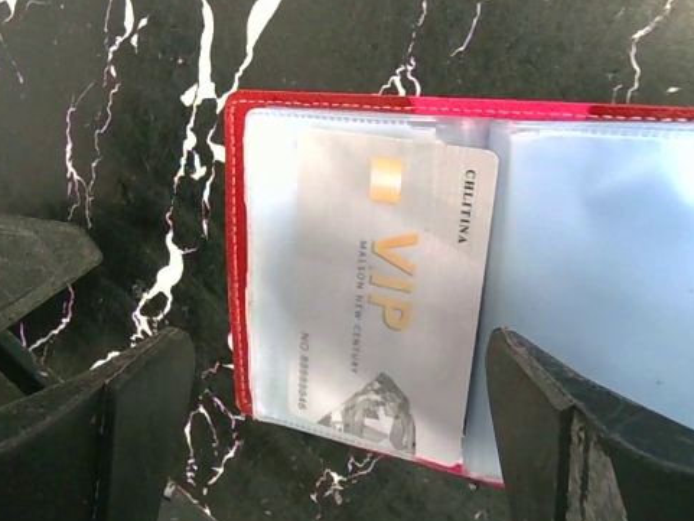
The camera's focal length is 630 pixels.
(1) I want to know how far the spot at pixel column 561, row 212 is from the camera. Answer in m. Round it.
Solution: 0.14 meters or so.
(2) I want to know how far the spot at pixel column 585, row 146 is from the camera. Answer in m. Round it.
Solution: 0.13 meters or so.
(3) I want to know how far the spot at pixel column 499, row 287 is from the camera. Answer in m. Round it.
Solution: 0.15 meters or so.
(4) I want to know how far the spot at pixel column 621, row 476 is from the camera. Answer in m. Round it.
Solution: 0.07 meters or so.
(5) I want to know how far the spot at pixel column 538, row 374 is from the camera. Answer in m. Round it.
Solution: 0.11 meters or so.
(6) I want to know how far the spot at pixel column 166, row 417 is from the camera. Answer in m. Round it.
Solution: 0.13 meters or so.
